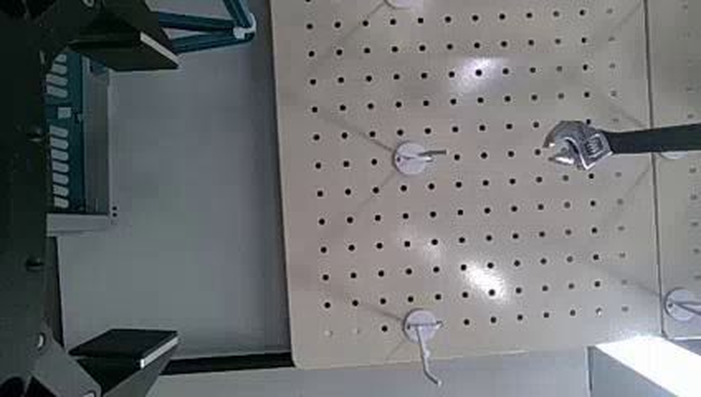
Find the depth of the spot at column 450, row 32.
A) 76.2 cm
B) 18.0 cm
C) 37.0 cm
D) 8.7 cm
C) 37.0 cm

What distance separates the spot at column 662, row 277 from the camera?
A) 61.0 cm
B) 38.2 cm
B) 38.2 cm

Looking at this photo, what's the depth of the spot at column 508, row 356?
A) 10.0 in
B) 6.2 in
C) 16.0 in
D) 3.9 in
C) 16.0 in

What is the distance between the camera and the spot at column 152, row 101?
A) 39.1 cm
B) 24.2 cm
A) 39.1 cm

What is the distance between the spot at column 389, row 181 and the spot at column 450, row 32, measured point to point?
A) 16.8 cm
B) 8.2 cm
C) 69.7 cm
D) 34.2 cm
A) 16.8 cm

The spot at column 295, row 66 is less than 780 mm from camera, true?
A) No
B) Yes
B) Yes

